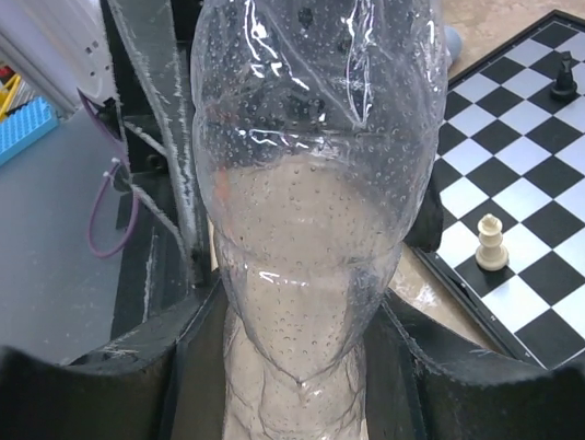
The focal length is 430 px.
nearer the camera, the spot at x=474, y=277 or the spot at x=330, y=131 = spot at x=330, y=131
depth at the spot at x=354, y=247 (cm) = 8.3
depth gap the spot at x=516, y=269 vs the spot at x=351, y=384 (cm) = 24.6
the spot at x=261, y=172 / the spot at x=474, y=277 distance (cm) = 32.4
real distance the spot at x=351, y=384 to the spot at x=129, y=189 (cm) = 60.5
